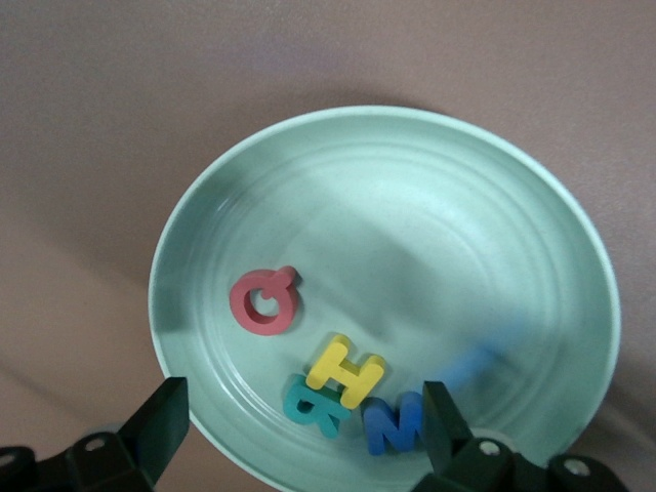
Operator: Where would you grab the mint green plate seen at (441, 250), its left or right side, to pull it in toward the middle of the image?
Robot: left
Operator: Is the mint green plate seen at (441, 250) more or less of a hazard to an arm working on the left side of the view than to one on the right?
Robot: less
